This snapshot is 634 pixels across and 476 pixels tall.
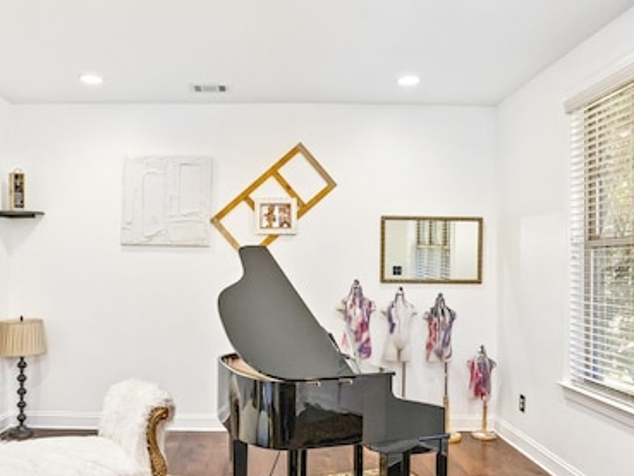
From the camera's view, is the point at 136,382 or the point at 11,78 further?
the point at 11,78

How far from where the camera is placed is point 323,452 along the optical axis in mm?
4122

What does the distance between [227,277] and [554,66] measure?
2787 mm

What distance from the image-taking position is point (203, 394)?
4.51 m

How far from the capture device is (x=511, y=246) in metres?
4.50

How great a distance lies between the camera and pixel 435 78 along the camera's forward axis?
13.5 feet

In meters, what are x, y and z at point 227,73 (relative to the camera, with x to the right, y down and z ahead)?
(-0.63, -1.13, 3.95)

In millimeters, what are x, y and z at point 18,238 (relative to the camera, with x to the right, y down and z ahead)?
(-2456, 2, 4484)

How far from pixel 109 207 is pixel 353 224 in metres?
2.02

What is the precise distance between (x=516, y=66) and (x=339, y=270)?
1954mm

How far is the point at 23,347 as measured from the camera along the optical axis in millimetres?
4161

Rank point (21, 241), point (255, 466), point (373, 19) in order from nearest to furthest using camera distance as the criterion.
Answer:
point (373, 19)
point (255, 466)
point (21, 241)

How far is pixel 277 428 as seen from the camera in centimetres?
225

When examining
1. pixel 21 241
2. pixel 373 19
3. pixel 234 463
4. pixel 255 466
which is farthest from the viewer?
pixel 21 241

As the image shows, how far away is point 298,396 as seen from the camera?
2.26 m

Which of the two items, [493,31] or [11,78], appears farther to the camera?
[11,78]

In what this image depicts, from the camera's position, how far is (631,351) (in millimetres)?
3057

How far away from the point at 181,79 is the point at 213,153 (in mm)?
741

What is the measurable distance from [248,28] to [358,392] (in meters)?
2.09

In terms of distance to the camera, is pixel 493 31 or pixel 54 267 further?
pixel 54 267

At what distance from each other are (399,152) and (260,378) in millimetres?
2921

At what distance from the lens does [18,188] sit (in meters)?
4.40

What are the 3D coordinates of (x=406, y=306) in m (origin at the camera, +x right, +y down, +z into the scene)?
(0.71, 0.56, 4.57)
